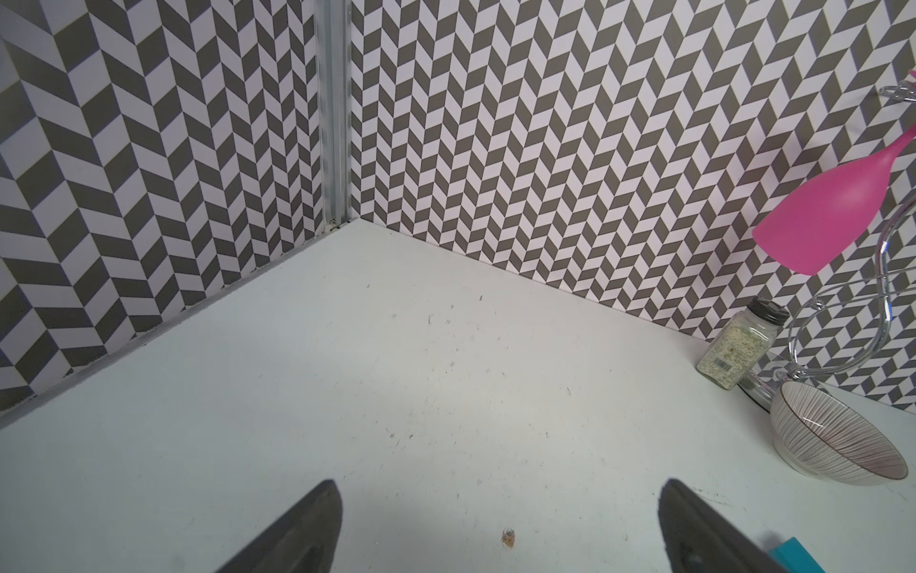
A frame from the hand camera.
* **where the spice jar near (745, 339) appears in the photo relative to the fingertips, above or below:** above
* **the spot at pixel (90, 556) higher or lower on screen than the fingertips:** lower
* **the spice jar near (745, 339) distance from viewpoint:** 15.9 in
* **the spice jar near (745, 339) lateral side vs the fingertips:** right
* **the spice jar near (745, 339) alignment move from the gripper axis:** right by 12.5 in and down by 4.6 in
